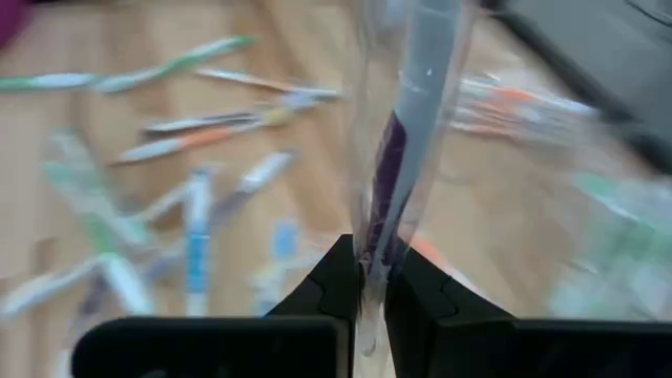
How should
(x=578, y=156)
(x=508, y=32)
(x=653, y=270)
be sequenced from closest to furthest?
(x=653, y=270) → (x=578, y=156) → (x=508, y=32)

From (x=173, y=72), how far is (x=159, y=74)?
1.7 cm

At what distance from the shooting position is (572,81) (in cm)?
46.1

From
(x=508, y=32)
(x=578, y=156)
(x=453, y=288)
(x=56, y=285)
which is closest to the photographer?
(x=453, y=288)

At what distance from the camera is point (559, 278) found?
12.18 inches

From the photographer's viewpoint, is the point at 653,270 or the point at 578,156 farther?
the point at 578,156

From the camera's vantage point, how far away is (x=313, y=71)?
436 mm

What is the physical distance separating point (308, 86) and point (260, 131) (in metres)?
0.090

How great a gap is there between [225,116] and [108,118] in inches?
4.88

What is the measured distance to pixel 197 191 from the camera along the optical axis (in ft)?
1.003

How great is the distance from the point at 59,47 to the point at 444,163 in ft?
1.596

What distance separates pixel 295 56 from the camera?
0.450 m

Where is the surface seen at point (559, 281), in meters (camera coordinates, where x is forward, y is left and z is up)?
(0.306, -0.202, -0.083)

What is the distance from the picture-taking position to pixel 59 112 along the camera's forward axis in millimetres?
364

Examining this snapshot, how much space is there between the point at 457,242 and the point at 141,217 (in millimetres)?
285

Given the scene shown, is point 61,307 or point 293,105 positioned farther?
point 293,105

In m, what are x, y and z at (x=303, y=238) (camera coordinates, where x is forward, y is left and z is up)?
(0.312, 0.029, -0.045)

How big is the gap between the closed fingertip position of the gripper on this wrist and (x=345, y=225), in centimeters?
21.4

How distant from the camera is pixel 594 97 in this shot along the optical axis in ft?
1.445

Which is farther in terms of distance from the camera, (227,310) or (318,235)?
(318,235)

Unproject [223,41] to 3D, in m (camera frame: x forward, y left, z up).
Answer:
(0.453, 0.151, 0.198)

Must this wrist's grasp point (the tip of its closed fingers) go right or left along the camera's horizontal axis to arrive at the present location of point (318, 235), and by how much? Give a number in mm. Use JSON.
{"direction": "left", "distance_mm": 27}

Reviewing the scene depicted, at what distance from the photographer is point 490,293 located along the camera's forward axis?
0.299 m

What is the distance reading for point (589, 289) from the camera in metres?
0.293

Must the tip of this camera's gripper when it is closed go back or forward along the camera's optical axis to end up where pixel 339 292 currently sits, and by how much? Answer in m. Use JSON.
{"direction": "back", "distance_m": 0.041}

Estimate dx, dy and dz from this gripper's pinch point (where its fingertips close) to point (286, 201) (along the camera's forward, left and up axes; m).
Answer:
(0.222, 0.059, 0.008)

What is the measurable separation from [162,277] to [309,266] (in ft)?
0.398
